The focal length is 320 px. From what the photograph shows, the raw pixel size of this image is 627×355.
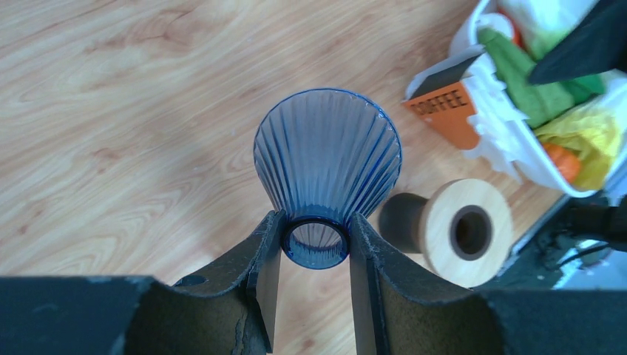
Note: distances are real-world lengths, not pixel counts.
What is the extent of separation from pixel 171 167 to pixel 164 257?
109 mm

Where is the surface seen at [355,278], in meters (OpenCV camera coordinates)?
(0.014, 0.037, 0.121)

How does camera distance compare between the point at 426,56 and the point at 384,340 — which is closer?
the point at 384,340

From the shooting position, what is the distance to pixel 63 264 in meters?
0.353

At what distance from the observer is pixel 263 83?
1.398ft

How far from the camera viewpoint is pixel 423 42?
50.5 cm

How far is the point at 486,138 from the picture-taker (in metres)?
0.417

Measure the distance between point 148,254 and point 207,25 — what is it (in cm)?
29.4

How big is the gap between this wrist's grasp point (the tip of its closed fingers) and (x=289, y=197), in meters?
0.016

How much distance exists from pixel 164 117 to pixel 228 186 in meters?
0.112

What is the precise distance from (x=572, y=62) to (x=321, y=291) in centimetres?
37.2

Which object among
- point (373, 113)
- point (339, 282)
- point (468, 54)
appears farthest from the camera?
point (339, 282)

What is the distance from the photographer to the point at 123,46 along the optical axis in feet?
1.230

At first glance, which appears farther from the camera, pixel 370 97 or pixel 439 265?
pixel 370 97

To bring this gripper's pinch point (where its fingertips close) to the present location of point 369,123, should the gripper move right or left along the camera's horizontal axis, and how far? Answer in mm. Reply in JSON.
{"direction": "right", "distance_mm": 28}

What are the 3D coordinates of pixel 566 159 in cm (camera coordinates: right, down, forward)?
(38.2, -3.3, 49.0)

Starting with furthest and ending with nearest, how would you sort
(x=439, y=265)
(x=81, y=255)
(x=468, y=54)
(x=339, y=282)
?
(x=339, y=282) > (x=468, y=54) > (x=81, y=255) > (x=439, y=265)

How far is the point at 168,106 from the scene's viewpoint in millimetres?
389

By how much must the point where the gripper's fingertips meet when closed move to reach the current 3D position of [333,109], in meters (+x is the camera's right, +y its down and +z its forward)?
(0.009, -0.055, 0.022)

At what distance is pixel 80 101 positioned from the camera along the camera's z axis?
1.183 ft

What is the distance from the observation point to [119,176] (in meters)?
0.372

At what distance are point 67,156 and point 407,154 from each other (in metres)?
0.442

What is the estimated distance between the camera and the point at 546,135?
20.34 inches

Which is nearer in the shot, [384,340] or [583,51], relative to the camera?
[384,340]

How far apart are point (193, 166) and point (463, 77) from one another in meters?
0.346

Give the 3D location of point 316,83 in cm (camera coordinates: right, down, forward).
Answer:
(-0.5, -13.7, 44.9)

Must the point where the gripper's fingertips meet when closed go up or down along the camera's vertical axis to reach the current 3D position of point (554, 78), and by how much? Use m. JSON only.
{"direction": "up", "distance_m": 0.092}
